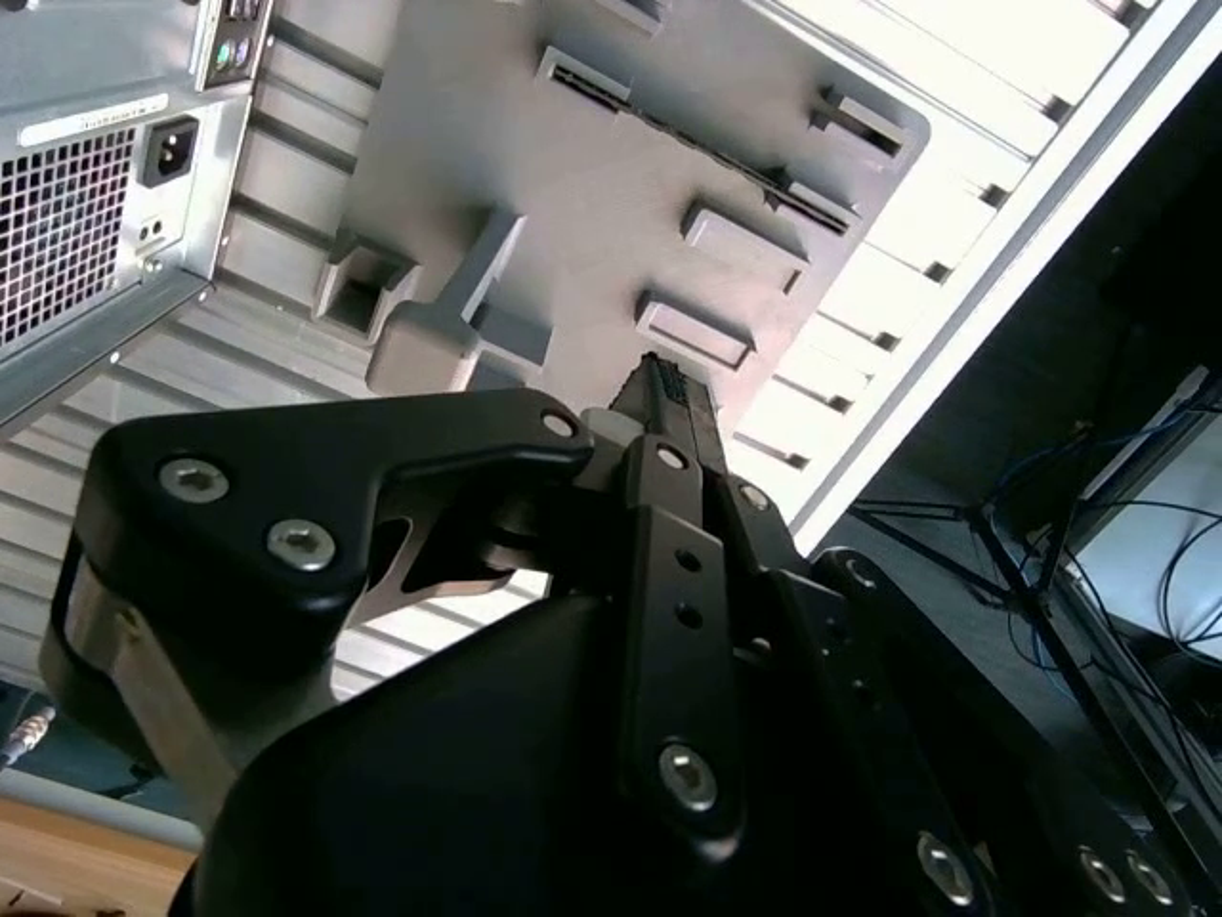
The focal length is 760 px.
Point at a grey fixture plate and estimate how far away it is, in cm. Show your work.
Location: (472, 134)
Opposite edges: (399, 32), (814, 309)
Size in pixels = √((814 − 399)² + (309 − 32)²) = 499 px
Physical size ≈ 21.6 cm
Distance from the camera = focal length × physical size ÷ size in pixels = 760 × 21.6 ÷ 499 = 32.9 cm
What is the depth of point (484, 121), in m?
0.321
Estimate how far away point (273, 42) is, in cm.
31.4
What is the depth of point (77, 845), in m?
0.819
